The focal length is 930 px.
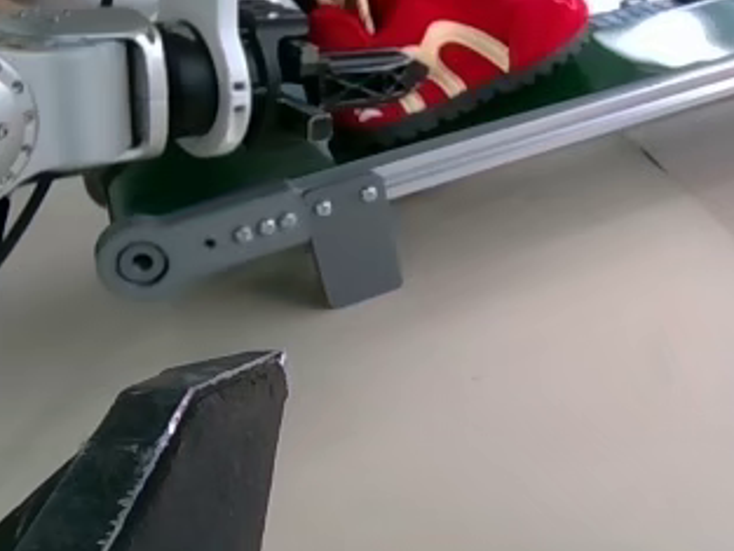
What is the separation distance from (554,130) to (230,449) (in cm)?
39.2

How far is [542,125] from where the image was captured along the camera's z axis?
1.478ft

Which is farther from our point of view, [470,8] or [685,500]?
[470,8]

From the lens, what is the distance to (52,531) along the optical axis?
65mm

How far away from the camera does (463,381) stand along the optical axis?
1.316 feet

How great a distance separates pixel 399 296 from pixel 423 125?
84mm

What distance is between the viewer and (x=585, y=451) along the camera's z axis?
1.156 feet

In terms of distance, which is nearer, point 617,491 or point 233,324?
point 617,491

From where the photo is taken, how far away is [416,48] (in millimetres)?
450

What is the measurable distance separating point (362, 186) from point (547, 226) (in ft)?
0.39

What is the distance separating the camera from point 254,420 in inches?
3.75

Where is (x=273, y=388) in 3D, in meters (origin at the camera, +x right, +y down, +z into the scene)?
(-0.010, 0.012, 0.104)

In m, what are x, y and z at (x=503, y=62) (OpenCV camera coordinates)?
(0.067, -0.104, 0.457)

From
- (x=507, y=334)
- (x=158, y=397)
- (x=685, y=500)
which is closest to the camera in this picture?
(x=158, y=397)

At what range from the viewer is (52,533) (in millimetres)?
65

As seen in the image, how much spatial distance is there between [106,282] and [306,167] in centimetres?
10.1

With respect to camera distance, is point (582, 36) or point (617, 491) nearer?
point (617, 491)

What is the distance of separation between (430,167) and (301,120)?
62 millimetres

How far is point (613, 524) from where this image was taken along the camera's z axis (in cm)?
31.7

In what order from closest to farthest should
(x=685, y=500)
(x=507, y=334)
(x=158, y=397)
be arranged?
(x=158, y=397) < (x=685, y=500) < (x=507, y=334)

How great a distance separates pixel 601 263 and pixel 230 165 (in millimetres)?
185

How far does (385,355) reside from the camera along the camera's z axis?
0.43 m

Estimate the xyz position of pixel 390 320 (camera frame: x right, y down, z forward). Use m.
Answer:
(0.012, 0.021, 0.447)
